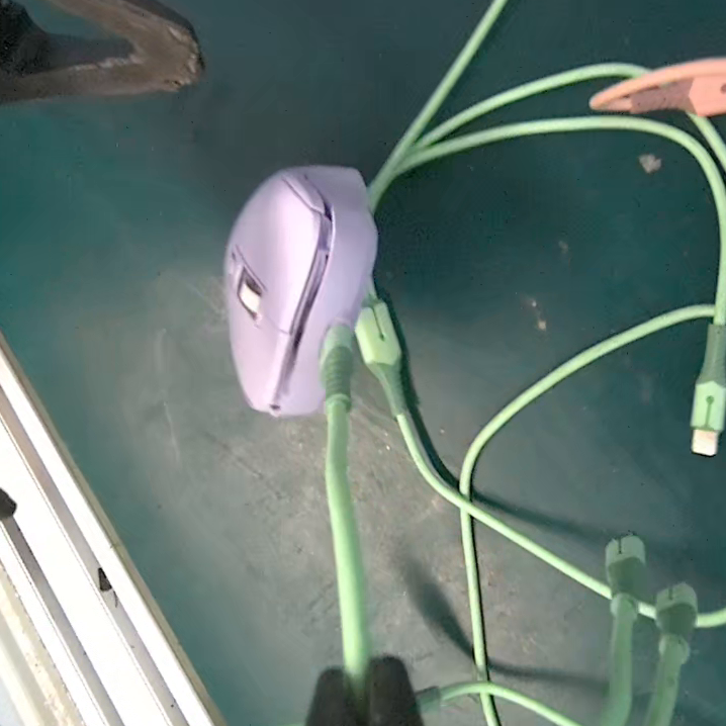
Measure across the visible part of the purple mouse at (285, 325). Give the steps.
Actual span ≈ 6.4 cm
Edge pixels: (268, 412), (318, 167)
Span in the image = √((318 - 268)² + (412 - 167)²) = 250 px
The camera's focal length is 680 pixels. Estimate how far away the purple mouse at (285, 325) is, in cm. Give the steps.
Distance = focal length · actual span / span in the image = 680 · 6.4 / 250 = 17.4 cm
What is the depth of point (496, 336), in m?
0.253
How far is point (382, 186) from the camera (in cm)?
26.5
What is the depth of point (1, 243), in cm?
33.8
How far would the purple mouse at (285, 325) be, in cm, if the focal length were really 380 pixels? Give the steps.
Distance = focal length · actual span / span in the image = 380 · 6.4 / 250 = 9.7 cm
